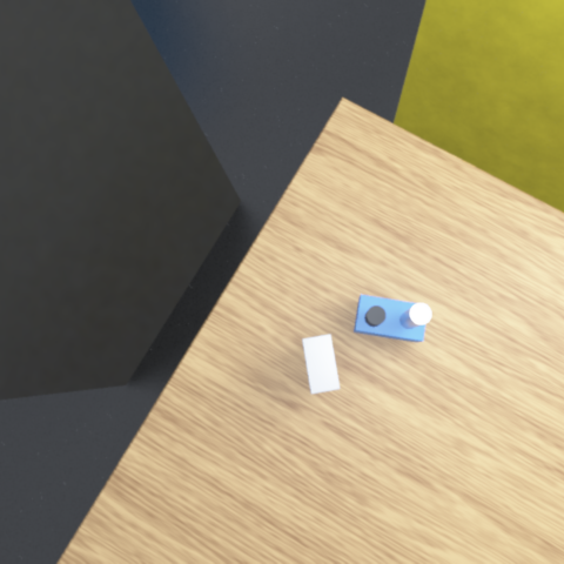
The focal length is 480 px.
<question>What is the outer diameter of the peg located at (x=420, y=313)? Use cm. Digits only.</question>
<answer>2</answer>
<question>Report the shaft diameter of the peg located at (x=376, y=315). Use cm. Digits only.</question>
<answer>2</answer>
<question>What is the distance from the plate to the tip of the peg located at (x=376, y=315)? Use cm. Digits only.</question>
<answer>3</answer>
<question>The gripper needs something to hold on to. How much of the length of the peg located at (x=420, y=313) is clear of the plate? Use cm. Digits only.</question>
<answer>6</answer>
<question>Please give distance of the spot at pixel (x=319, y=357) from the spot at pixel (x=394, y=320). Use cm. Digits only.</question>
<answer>10</answer>
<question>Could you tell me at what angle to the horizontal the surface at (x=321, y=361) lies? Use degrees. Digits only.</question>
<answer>0</answer>
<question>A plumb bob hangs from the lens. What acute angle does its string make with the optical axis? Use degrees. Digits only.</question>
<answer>11</answer>
